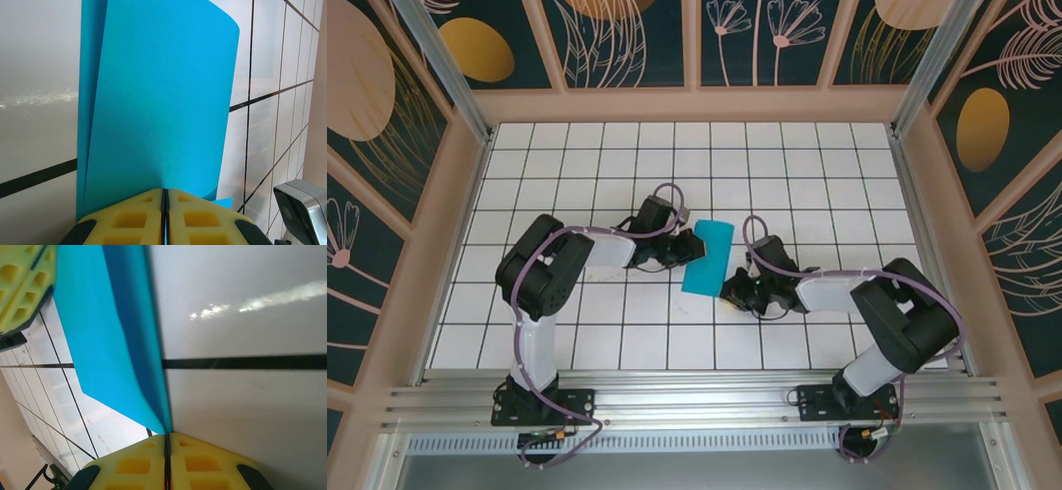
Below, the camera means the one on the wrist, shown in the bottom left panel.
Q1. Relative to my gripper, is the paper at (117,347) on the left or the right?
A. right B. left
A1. B. left

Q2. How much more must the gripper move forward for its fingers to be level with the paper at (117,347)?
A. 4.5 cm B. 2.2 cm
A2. B. 2.2 cm

